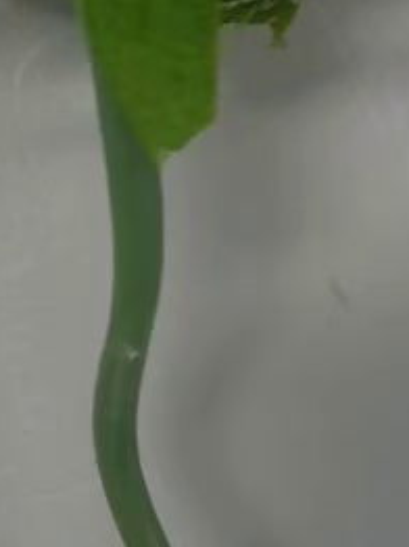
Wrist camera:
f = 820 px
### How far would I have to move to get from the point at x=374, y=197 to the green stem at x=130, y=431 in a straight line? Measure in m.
They're about 0.044 meters apart.

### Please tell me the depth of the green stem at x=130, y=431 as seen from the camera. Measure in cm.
Its depth is about 10.9 centimeters.

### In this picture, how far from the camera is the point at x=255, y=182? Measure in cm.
The depth is 10.6 centimeters.

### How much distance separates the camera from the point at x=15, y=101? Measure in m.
It's roughly 0.101 meters from the lens.

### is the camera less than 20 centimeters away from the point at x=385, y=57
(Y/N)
Y

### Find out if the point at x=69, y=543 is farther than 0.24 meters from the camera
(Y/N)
N

